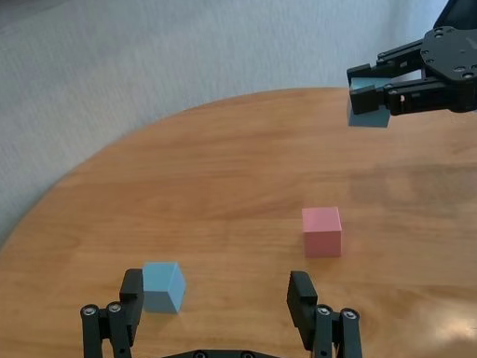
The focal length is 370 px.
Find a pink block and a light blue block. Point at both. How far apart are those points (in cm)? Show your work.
Pink block: pixel (322, 231), depth ≈ 29.7 cm
Light blue block: pixel (164, 288), depth ≈ 29.0 cm
Difference in the image plane ≈ 13.6 cm
Depth difference = 29.7 − 29.0 = 0.7 cm
Distance = √(difference in the image plane² + depth difference²) = √(13.6² + 0.7²) = 13.6 cm
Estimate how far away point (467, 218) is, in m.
0.309
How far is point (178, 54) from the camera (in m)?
0.651
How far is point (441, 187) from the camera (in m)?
0.344
